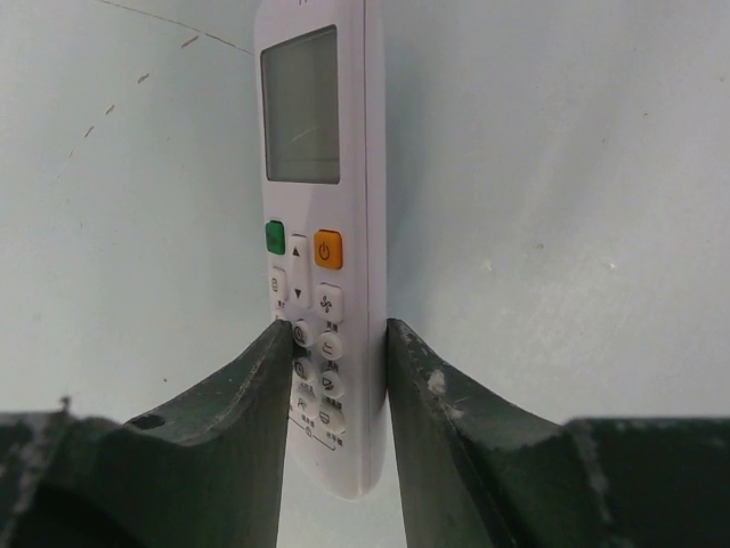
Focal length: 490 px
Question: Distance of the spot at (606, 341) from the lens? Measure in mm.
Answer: 158 millimetres

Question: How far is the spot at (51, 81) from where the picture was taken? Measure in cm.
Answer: 15.4 centimetres

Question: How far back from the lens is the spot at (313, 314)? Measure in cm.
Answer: 13.4 centimetres

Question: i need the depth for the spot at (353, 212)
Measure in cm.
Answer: 11.9 centimetres

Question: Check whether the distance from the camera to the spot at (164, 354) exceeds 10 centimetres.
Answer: Yes

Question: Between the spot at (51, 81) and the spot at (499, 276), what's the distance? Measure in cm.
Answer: 15.8 centimetres

